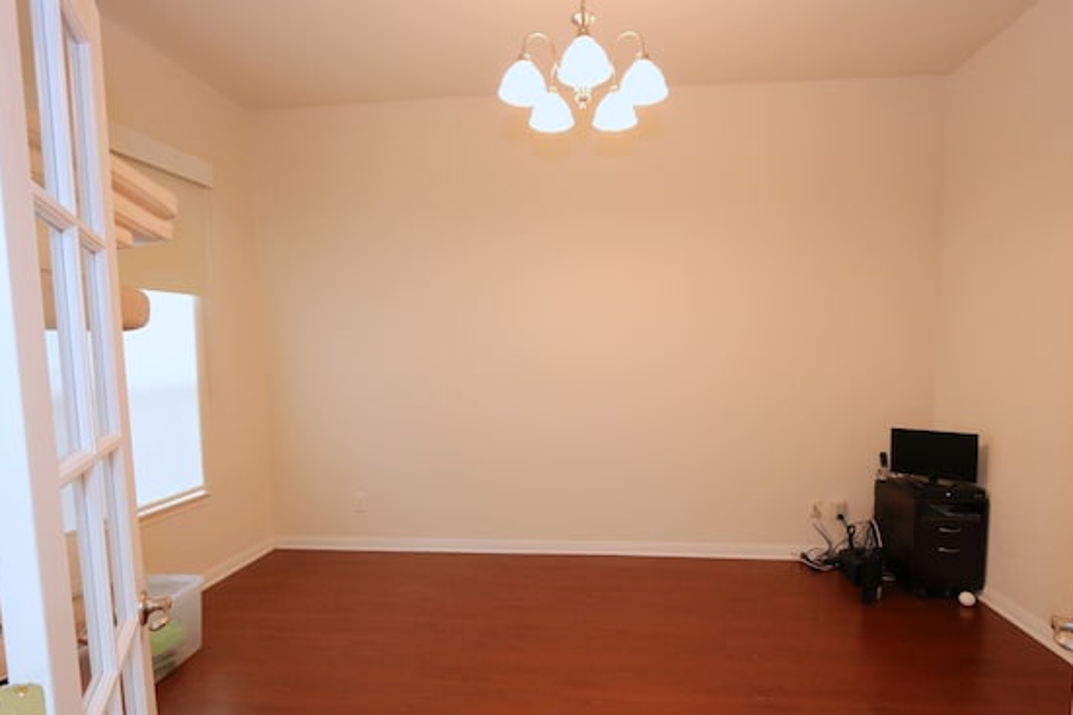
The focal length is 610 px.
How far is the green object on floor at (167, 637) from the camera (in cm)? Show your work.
Edge pixels: (152, 655), (184, 625)
True span ≈ 17.7 cm
Span in pixels = √((184 - 152)² + (655 - 625)²) = 44 px
Depth = focal length · true span / span in pixels = 610 · 17.7 / 44 = 245.4 cm
